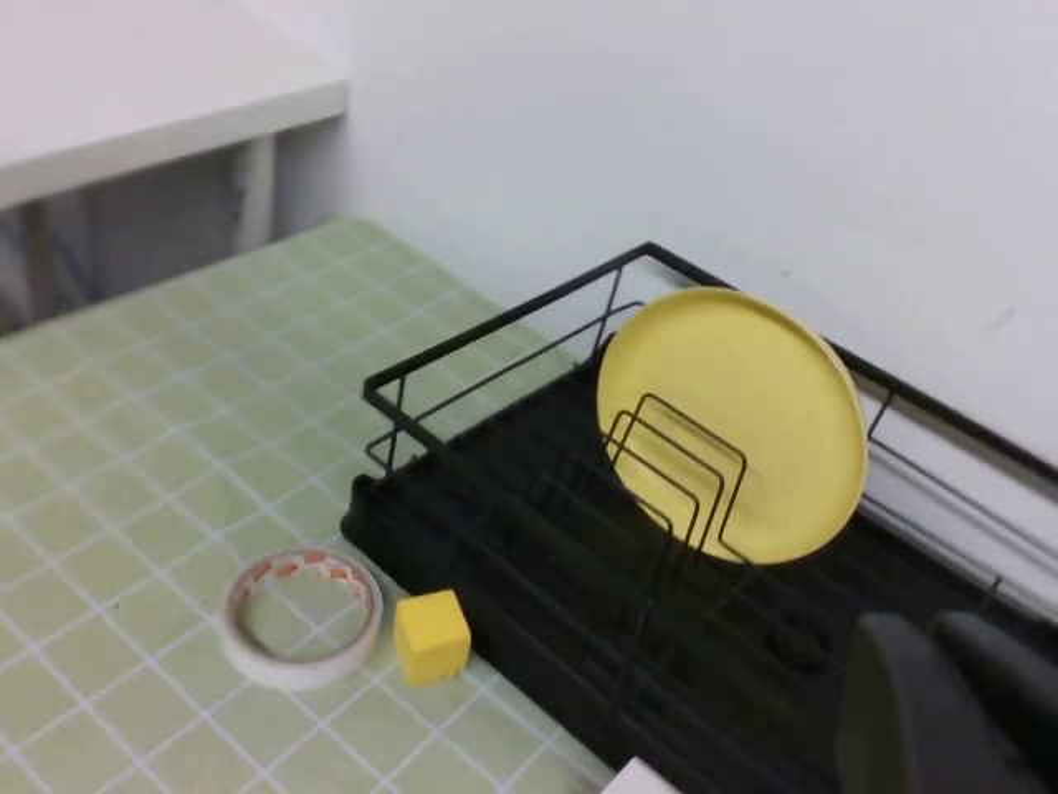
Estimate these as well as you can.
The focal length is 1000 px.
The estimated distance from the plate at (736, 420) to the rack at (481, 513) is 17 cm.
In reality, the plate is 18 cm wide.
